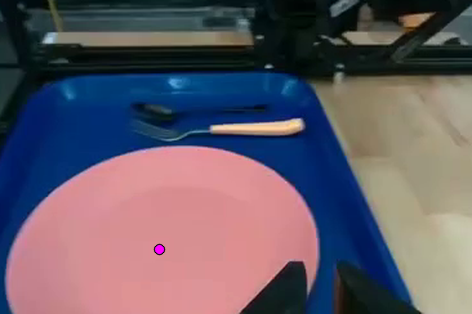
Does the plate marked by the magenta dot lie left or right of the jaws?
left
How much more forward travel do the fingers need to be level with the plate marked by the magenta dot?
24.4 centimeters
